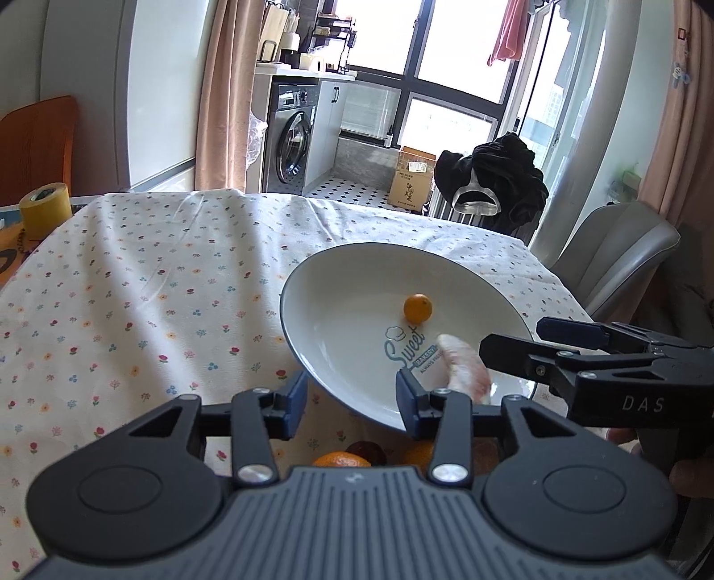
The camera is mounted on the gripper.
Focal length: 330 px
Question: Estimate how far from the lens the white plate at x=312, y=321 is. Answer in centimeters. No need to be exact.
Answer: 25

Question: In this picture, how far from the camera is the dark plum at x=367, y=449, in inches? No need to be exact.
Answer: 7

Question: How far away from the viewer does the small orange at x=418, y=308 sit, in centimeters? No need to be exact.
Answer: 28

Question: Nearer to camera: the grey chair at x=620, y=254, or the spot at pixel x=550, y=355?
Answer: spot at pixel x=550, y=355

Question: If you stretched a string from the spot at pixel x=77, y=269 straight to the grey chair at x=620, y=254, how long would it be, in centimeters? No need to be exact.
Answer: 132

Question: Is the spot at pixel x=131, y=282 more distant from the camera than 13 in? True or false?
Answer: false

